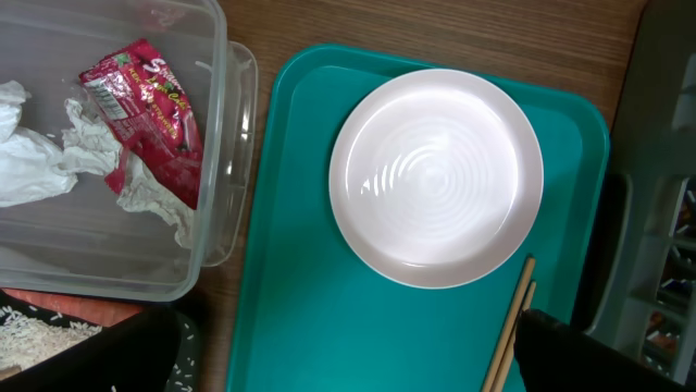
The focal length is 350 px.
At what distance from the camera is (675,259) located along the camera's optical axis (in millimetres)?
264

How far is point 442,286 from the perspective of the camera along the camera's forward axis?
311 mm

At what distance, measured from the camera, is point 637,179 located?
299mm

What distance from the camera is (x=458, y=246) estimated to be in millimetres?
322

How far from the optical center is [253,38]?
30.1 centimetres

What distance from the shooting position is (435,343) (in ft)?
1.101

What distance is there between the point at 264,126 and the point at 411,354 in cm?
25.0

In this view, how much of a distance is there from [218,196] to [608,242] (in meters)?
0.348

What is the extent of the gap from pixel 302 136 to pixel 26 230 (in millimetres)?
246

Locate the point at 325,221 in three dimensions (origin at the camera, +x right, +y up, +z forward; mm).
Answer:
(-21, -22, 318)

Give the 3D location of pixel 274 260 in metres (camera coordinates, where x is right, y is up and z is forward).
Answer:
(-0.067, -0.057, 0.318)

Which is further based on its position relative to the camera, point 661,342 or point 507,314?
point 507,314

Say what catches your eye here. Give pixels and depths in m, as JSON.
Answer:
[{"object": "red wrapper", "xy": [147, 103], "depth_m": 0.276}, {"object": "tissue", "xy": [32, 163], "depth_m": 0.275}]

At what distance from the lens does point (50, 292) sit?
0.287m

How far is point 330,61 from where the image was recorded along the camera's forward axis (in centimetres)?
30.2

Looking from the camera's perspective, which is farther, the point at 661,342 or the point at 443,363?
the point at 443,363

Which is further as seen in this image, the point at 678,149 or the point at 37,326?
the point at 37,326
